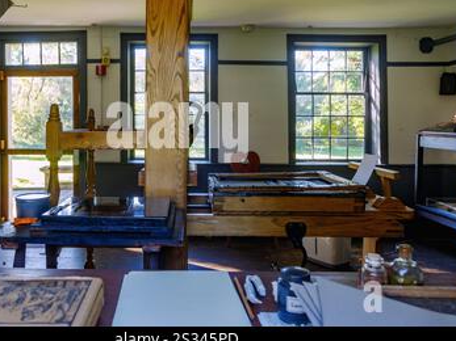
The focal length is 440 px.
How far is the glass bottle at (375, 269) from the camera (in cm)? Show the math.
Endpoints: (378, 253), (363, 286)
Real size ≈ 7.7 cm
Size in the image = sqrt((378 - 363)^2 + (286 - 253)^2) = 36 px
Depth = focal length * real size / size in the image = 440 * 7.7 / 36 = 94.1 cm
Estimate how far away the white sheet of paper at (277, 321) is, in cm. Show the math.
Endpoints: (260, 325), (306, 325)
Real size ≈ 8.8 cm
Size in the image = 306 - 260 = 46 px
Depth = focal length * real size / size in the image = 440 * 8.8 / 46 = 84.2 cm
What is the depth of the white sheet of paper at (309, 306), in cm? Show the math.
Endpoints: (303, 282), (313, 325)
Real size ≈ 8.1 cm
Size in the image = sqrt((313 - 303)^2 + (325 - 282)^2) = 44 px
Depth = focal length * real size / size in the image = 440 * 8.1 / 44 = 81.0 cm
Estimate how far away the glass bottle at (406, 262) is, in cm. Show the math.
Endpoints: (406, 243), (406, 285)
Real size ≈ 9.1 cm
Size in the image = 285 - 243 = 42 px
Depth = focal length * real size / size in the image = 440 * 9.1 / 42 = 95.3 cm
